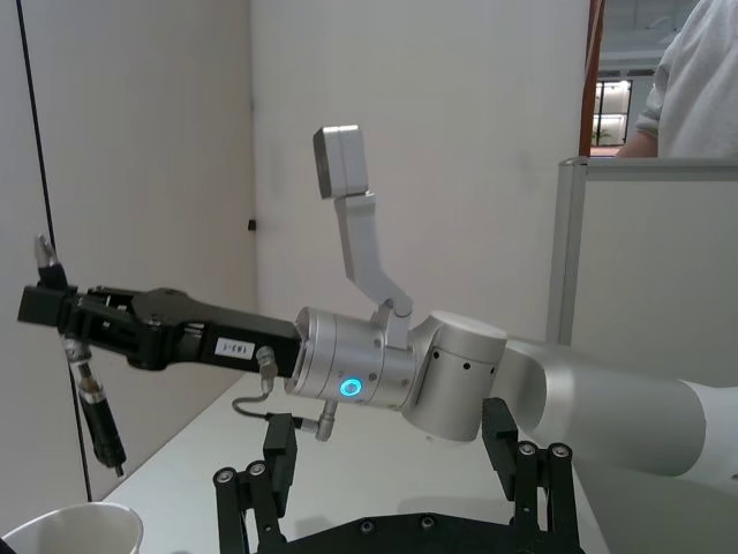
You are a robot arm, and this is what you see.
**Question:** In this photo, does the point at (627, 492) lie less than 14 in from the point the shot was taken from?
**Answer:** no

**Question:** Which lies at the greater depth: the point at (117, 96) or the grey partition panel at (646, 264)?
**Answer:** grey partition panel at (646, 264)

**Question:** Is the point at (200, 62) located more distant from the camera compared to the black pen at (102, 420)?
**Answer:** yes

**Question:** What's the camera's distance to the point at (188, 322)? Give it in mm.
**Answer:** 250

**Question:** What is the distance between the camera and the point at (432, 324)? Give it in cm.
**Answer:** 31.6

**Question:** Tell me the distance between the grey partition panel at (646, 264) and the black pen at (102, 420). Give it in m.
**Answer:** 0.693

